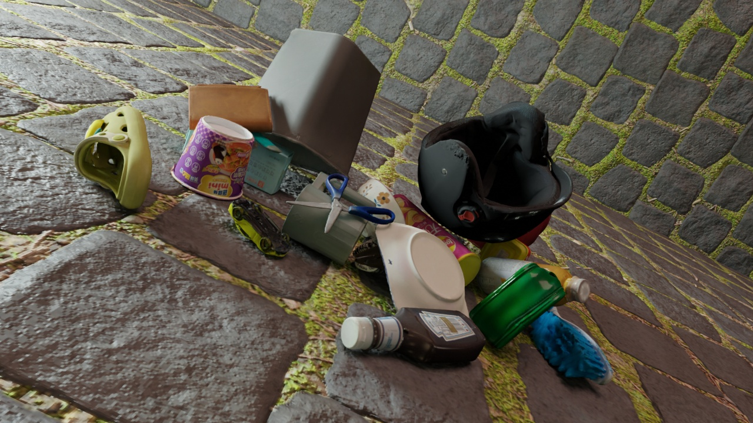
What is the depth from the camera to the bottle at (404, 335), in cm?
65.6
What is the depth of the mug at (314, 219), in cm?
80.1
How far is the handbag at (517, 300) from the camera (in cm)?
78.4
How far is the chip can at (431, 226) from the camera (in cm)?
95.4
